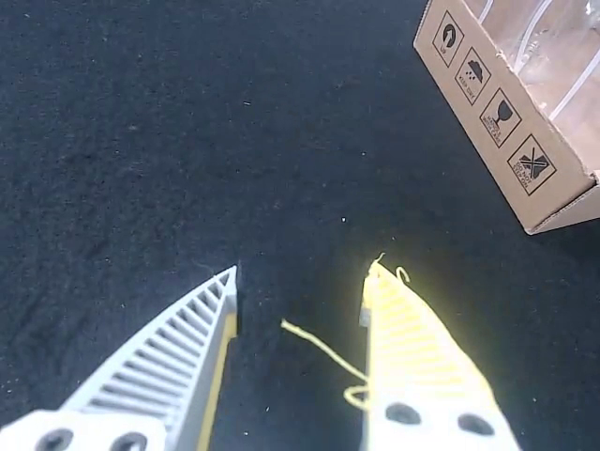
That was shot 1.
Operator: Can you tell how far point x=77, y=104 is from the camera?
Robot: It's roughly 26 centimetres from the lens.
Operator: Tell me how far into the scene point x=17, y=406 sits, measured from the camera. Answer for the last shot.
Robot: Approximately 18 centimetres.
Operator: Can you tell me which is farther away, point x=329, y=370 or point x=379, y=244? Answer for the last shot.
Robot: Point x=379, y=244 sits farther back.
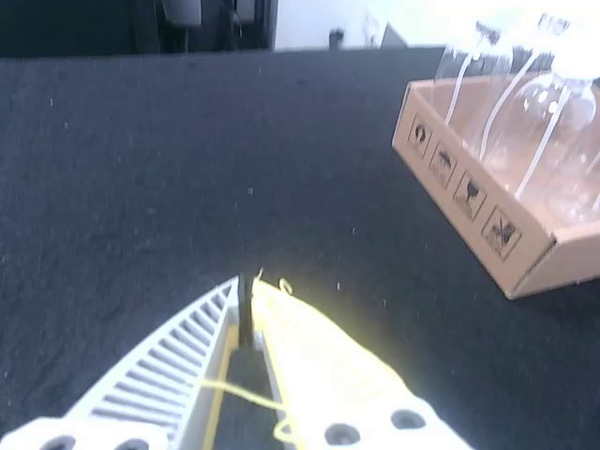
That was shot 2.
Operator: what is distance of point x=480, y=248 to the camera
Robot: It's about 26 centimetres away.
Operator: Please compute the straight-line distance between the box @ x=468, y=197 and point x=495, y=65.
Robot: Looks like 8 centimetres.
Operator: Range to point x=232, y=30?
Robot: 154 centimetres from the camera.
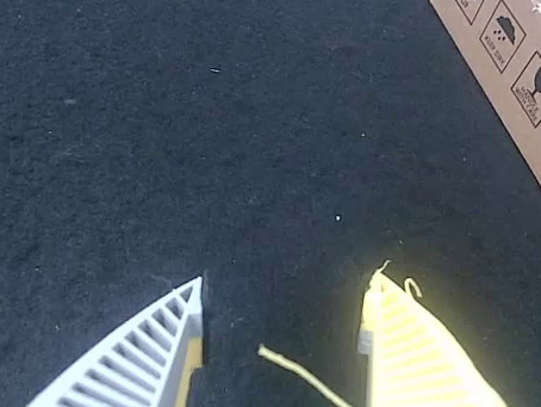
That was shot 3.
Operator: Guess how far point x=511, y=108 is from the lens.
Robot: Approximately 25 centimetres.
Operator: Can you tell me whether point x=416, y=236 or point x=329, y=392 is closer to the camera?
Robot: point x=329, y=392
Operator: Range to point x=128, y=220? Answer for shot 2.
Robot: Roughly 27 centimetres from the viewpoint.
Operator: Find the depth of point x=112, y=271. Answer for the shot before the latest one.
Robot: Roughly 25 centimetres.
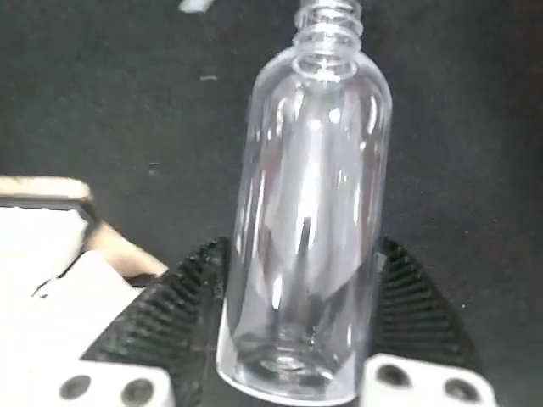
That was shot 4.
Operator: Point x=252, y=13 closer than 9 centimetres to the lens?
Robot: no
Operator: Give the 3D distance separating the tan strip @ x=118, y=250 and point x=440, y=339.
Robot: Close to 17 centimetres.
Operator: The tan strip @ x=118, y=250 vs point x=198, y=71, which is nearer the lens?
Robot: Point x=198, y=71 is nearer the lens.
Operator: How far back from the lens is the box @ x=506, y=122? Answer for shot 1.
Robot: That's 23 centimetres.
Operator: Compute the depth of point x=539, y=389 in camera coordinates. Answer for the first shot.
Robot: Somewhere near 19 centimetres.
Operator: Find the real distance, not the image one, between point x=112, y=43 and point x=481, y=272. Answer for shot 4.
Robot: Around 19 centimetres, point to point.
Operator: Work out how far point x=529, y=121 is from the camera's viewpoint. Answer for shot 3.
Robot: Its depth is about 24 centimetres.
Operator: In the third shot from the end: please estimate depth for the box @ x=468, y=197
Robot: I'd say 27 centimetres.
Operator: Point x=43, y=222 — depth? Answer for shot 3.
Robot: Somewhere near 22 centimetres.
